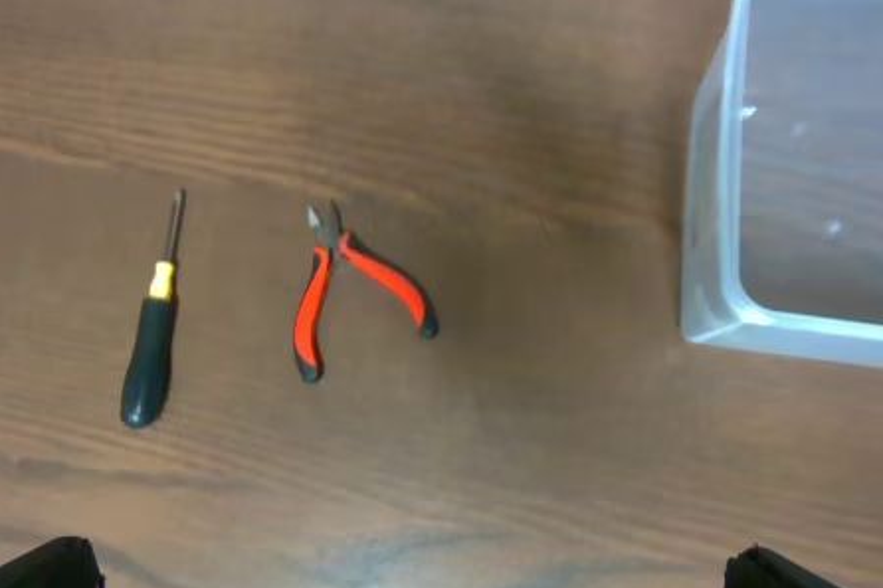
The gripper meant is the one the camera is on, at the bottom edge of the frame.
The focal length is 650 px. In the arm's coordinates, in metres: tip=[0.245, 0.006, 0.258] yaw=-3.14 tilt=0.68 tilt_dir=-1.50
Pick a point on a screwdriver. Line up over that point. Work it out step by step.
Screwdriver: pixel (147, 377)
Spot straight below the gripper: (438, 518)
Offset right in the image ~ -0.169 m
Offset up in the image ~ 0.077 m
Image right, in the arm's axes = (cos(yaw), sin(yaw)) = (cos(-3.14), sin(-3.14)) = (-1.000, -0.002)
Image up, in the arm's axes = (-sin(yaw), cos(yaw)) = (0.002, -1.000)
Move = offset right * image right + offset up * image up = -0.169 * (-1.000, -0.002) + 0.077 * (0.002, -1.000) = (0.169, -0.077) m
Goal = tip + move = (0.245, 0.006) + (0.169, -0.077) = (0.414, -0.071) m
Length of the move = sqrt(0.169**2 + (-0.077)**2) = 0.186 m
Lined up before moving (within 0.02 m)? 0.186 >= 0.02, so no
